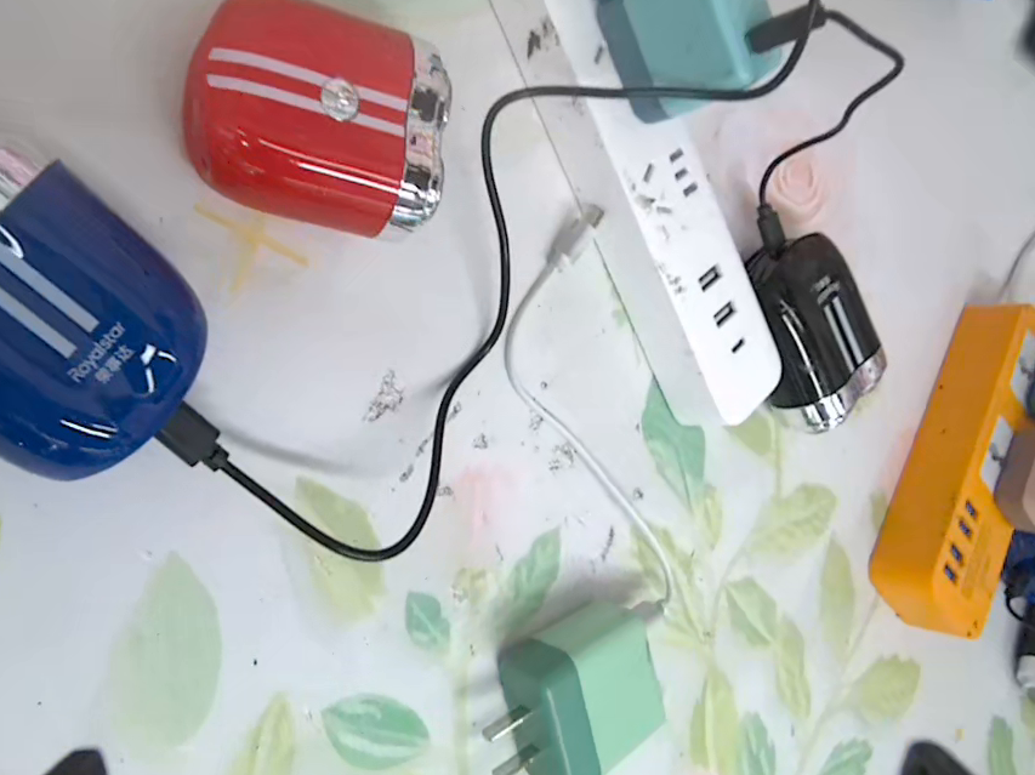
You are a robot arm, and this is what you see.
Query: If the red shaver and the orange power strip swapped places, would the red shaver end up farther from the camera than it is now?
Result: yes
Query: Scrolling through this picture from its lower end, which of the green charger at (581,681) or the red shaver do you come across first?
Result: the green charger
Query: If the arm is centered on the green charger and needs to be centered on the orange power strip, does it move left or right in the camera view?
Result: right
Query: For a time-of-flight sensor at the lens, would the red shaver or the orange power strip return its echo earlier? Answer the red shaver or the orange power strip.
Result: the red shaver
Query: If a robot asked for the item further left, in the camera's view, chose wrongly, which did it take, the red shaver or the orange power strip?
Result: the orange power strip
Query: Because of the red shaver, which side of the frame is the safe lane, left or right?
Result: right
